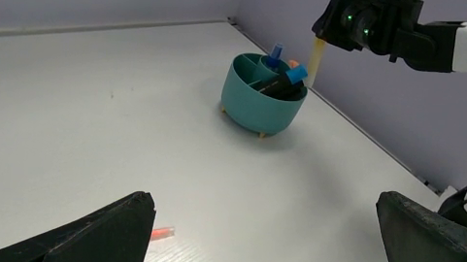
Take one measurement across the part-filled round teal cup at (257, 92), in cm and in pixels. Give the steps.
Real span: about 14.3 cm
Opposite edges: (225, 79), (299, 109)
Span in the image = sqrt((299 - 225)^2 + (109 - 79)^2) = 80 px
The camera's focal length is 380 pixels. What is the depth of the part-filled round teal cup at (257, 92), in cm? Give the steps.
Depth = focal length * real span / span in the image = 380 * 14.3 / 80 = 67.9 cm
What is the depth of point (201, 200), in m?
0.545
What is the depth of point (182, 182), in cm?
55.2
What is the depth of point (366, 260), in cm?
59.4
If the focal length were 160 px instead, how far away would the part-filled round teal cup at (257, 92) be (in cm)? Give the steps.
Depth = focal length * real span / span in the image = 160 * 14.3 / 80 = 28.6 cm
